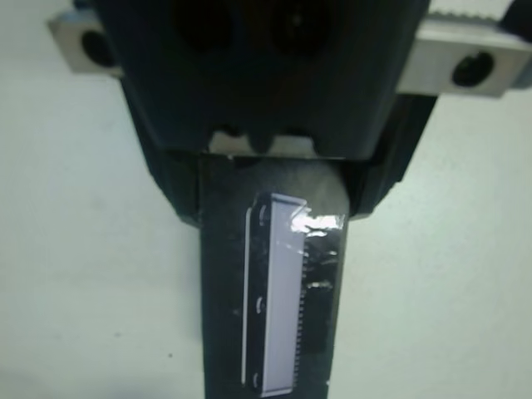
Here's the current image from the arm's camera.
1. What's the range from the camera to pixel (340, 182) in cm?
9.1 cm
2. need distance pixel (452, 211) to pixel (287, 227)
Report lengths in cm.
11.1 cm
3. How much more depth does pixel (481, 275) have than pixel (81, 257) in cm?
2.4 cm
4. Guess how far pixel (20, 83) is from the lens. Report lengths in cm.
10.8 cm
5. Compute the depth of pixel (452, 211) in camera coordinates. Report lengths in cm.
14.4 cm
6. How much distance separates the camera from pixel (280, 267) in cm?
9.7 cm
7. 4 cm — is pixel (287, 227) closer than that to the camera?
no
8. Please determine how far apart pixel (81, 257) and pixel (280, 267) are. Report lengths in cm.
11.8 cm
